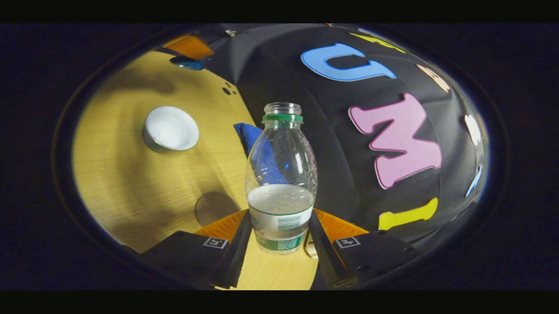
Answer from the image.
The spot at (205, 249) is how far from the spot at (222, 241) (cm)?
The Euclidean distance from the spot at (222, 241) to the spot at (205, 249) measures 1.4 cm.
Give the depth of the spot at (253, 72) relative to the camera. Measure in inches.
The distance from the camera to the spot at (253, 72) is 21.0 in.
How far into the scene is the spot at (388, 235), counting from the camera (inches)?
The spot at (388, 235) sits 2.6 in from the camera.
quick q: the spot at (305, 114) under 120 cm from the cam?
yep
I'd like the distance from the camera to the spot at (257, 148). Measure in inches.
The spot at (257, 148) appears at a camera distance of 4.3 in.
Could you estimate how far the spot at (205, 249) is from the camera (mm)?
The camera is separated from the spot at (205, 249) by 64 mm.
